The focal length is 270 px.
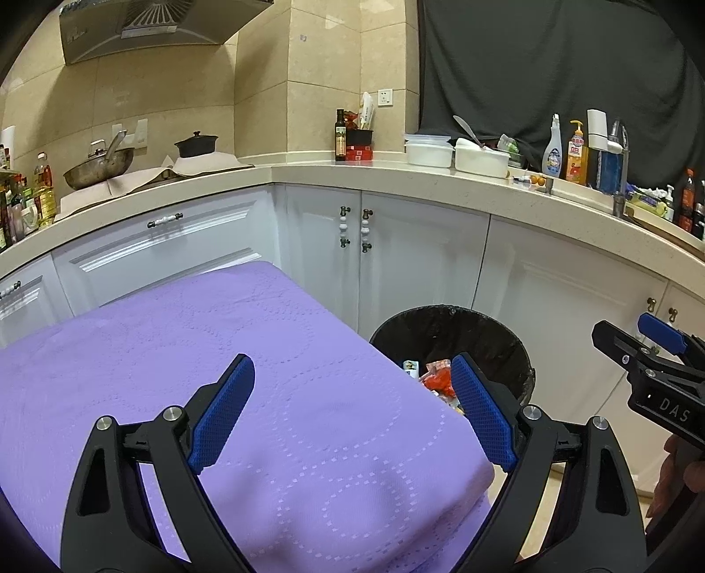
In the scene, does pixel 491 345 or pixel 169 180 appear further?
pixel 169 180

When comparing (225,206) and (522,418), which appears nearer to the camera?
(522,418)

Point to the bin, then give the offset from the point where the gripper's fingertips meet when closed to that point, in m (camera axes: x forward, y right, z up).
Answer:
(454, 344), offset (0.398, 0.206, -0.087)

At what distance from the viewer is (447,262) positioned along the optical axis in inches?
23.78

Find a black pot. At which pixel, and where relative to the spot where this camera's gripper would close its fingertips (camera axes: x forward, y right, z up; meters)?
(195, 146), offset (0.705, -0.626, 0.583)

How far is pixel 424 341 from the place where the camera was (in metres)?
0.533

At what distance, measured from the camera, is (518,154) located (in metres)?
0.803

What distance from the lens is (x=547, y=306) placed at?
1.527ft

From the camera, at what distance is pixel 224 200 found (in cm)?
79.0

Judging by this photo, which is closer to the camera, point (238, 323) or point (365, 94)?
point (238, 323)

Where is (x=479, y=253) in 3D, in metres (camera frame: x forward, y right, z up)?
(0.544, 0.270, 0.069)

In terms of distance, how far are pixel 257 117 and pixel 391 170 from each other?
2.849ft

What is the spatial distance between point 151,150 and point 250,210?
0.694m

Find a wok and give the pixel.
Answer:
(98,165)

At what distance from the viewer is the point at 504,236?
0.492m

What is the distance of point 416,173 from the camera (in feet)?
1.764

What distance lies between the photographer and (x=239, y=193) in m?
0.823

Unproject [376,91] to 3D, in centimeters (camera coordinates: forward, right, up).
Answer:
(107.5, 10.2, 94.3)

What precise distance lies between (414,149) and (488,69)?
0.559 meters

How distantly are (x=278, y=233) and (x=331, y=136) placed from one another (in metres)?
0.519
